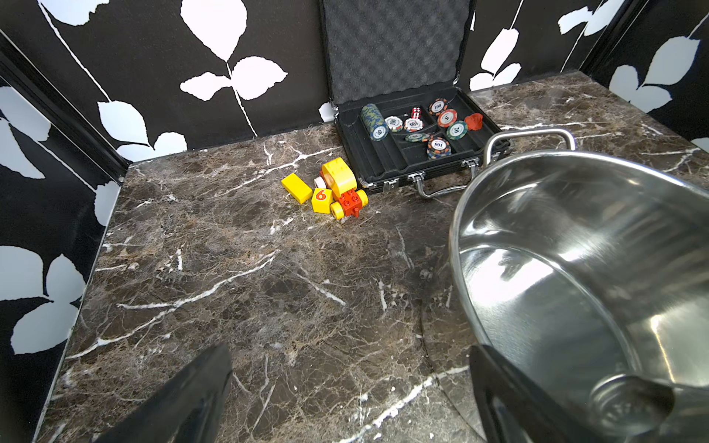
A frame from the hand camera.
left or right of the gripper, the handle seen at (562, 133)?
Looks like right.
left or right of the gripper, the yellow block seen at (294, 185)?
Looks like left.
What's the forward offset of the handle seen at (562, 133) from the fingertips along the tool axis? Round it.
About 21 cm, forward only.
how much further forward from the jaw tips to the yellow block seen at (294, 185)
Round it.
Approximately 36 cm.
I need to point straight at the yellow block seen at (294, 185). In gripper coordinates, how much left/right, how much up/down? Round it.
It's 10 cm to the left and 7 cm down in the gripper's frame.
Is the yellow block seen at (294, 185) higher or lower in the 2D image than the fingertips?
In the 2D image, the yellow block seen at (294, 185) appears higher than the fingertips.
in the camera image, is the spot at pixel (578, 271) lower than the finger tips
No.
